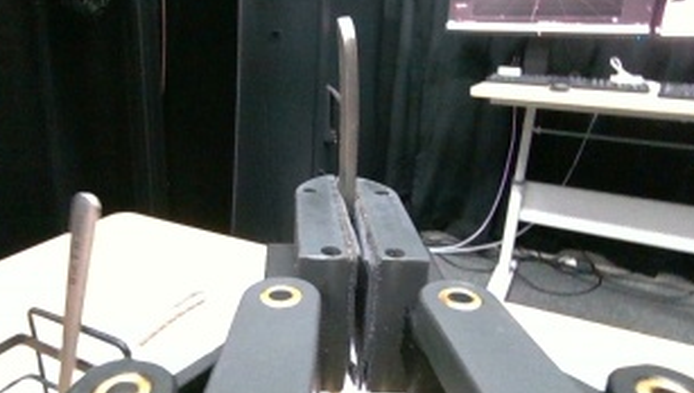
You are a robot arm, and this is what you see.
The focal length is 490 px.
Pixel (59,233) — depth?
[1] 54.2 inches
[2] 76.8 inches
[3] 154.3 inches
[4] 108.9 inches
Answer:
[1]
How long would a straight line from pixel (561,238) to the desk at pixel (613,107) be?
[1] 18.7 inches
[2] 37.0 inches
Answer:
[2]
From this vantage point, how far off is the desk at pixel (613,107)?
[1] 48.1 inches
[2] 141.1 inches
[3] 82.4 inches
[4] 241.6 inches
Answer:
[1]
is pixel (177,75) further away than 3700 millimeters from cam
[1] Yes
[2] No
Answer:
[2]
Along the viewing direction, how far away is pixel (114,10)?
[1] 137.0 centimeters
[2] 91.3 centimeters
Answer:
[1]
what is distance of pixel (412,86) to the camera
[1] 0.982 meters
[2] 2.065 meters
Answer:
[2]
